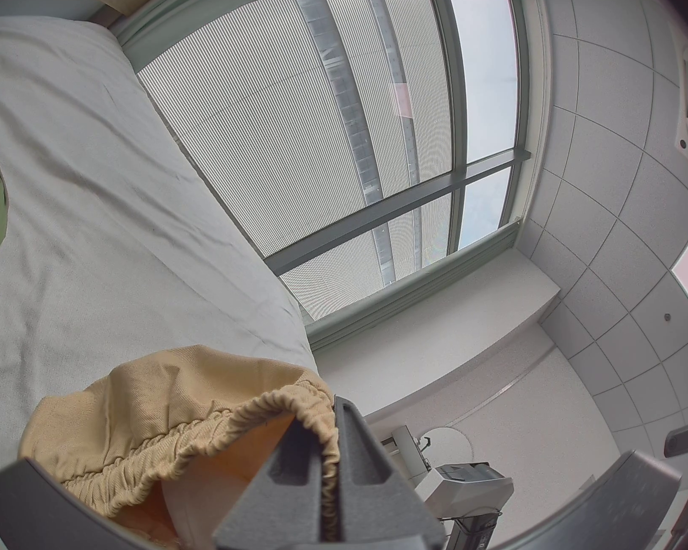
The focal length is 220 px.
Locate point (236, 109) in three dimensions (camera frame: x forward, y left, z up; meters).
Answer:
(0.845, 0.500, 0.815)

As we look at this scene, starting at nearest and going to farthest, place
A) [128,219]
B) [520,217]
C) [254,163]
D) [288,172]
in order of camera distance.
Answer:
[128,219] < [254,163] < [288,172] < [520,217]

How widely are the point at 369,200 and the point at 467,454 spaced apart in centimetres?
281.0

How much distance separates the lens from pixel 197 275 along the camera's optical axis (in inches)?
20.85

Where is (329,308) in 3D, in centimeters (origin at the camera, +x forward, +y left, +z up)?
(198.4, 12.8, -30.4)

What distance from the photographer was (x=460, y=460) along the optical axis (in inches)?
69.48

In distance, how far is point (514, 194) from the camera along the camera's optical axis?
2079 mm

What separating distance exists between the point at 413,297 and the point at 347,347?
842 millimetres

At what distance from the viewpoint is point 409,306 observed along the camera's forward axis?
227.2 cm

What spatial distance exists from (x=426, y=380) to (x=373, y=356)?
1.809 feet

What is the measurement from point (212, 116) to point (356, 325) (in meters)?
1.933

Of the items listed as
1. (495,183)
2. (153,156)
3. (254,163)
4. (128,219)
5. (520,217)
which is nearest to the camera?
(128,219)

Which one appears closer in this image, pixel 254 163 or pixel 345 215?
pixel 254 163

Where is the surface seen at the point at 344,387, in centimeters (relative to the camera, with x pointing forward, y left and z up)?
(193.2, -1.9, -105.8)

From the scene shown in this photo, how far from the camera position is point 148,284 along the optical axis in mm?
332

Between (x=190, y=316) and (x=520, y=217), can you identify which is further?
(x=520, y=217)

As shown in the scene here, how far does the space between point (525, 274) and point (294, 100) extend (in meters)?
2.827

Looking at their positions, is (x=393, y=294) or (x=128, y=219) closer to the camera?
(x=128, y=219)

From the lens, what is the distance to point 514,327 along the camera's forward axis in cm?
188.7

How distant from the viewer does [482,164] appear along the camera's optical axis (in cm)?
163.8

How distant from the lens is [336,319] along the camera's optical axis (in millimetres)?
1931

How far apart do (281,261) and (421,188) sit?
3.854 ft

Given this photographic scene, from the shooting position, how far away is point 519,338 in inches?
95.51
